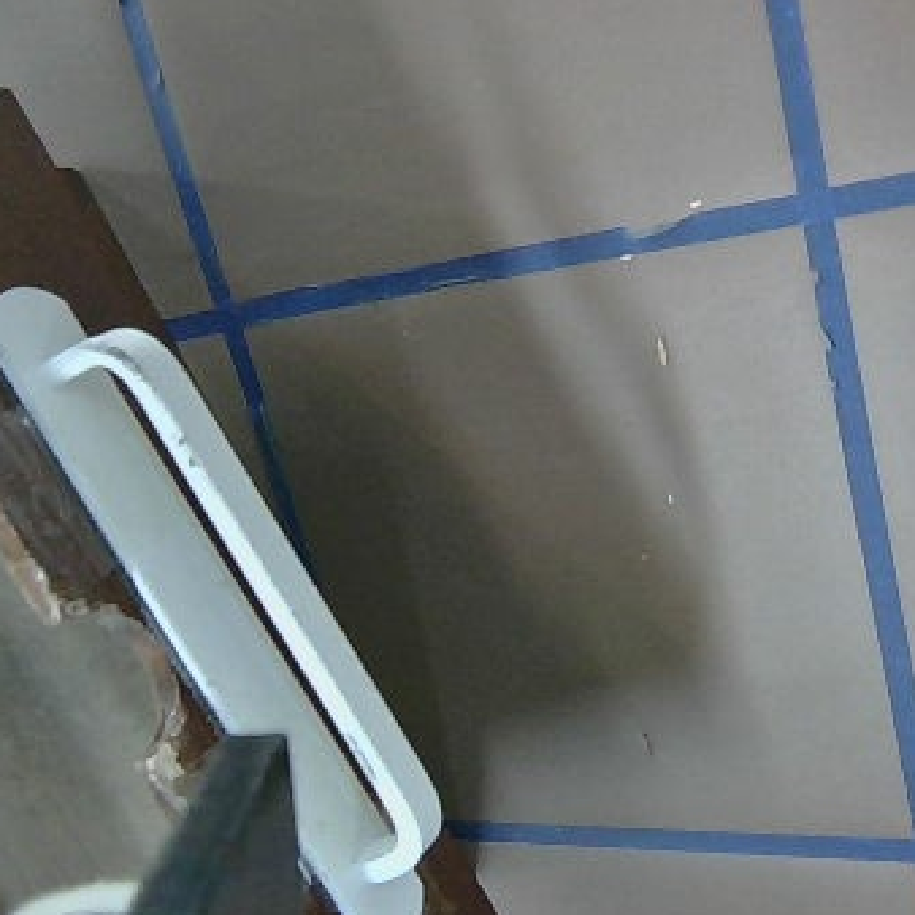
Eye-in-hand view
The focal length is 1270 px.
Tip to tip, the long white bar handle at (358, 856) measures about 0.198m.
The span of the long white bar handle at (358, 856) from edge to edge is 0.039m.
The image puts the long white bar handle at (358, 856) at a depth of 0.344m.
